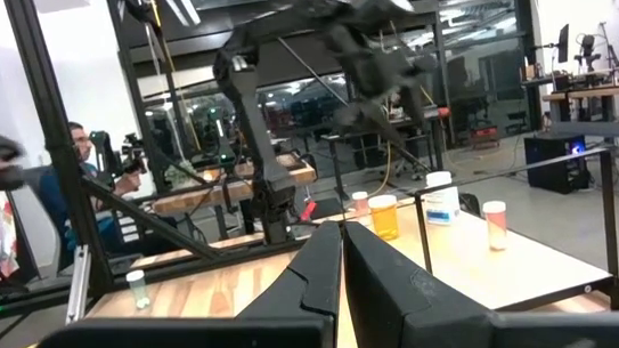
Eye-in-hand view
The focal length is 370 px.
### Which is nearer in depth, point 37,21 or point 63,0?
Point 37,21.

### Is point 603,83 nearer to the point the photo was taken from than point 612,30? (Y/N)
Y.

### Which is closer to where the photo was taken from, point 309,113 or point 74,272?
Point 74,272.

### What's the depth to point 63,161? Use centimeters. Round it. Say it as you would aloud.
Sixty-eight centimetres.

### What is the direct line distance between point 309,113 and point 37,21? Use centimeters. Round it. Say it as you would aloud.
Three hundred ninety centimetres.

